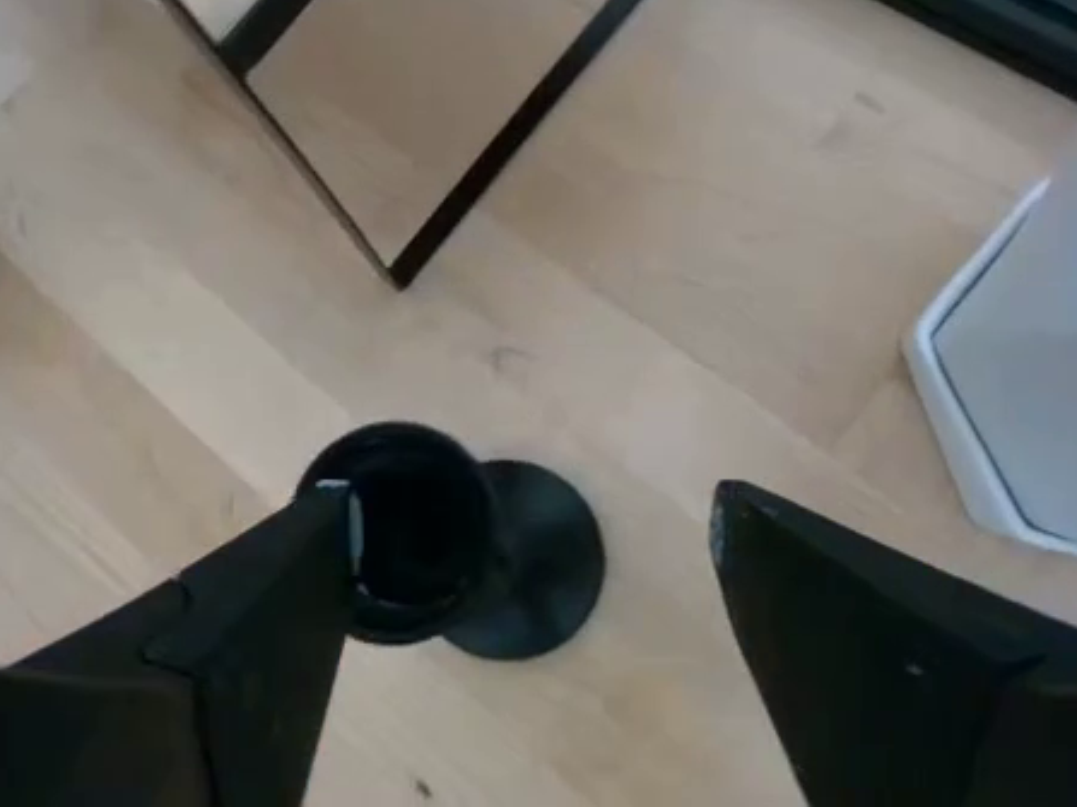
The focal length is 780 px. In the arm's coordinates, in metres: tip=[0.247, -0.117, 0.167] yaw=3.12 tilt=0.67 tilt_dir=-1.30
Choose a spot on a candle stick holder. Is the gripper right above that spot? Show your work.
Candle stick holder: at (446, 543)
Spot straight below the gripper: (593, 561)
Error right in the picture ~ -0.014 m
Error up in the picture ~ -0.004 m
Picture right, in the arm's axes = (cos(yaw), sin(yaw)) = (cos(3.12), sin(3.12)) = (-1.000, 0.022)
Picture up, in the arm's axes = (-sin(yaw), cos(yaw)) = (-0.022, -1.000)
Move = error right * picture right + error up * picture up = -0.014 * (-1.000, 0.022) + (-0.004) * (-0.022, -1.000) = (0.014, 0.004) m
Goal = tip + move = (0.247, -0.117) + (0.014, 0.004) = (0.261, -0.113) m
Length of the move = sqrt(0.014**2 + 0.004**2) = 0.015 m
Lined up (within 0.02 m)? 0.015 < 0.02, so yes
